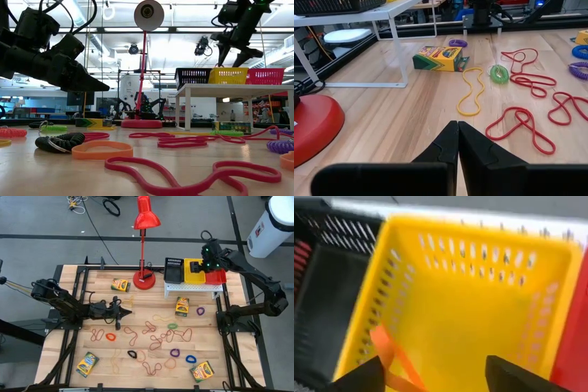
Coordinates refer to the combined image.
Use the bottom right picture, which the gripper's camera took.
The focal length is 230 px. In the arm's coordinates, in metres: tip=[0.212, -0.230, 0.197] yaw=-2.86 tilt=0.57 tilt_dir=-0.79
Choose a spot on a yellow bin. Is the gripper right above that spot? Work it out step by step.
Yellow bin: pixel (548, 280)
Going straight down, the gripper lands at: (459, 359)
Offset right in the image: about 0.059 m
Offset up in the image: about 0.049 m
Image right, in the arm's axes = (cos(yaw), sin(yaw)) = (cos(-2.86), sin(-2.86)) = (-0.961, -0.278)
Image up, in the arm's axes = (-sin(yaw), cos(yaw)) = (0.278, -0.961)
Move = offset right * image right + offset up * image up = 0.059 * (-0.961, -0.278) + 0.049 * (0.278, -0.961) = (-0.043, -0.063) m
New position = tip + move = (0.212, -0.230) + (-0.043, -0.063) = (0.169, -0.293) m
Distance to move = sqrt((-0.043)^2 + (-0.063)^2) = 0.076 m
Lined up (within 0.02 m)? 0.076 >= 0.02, so no
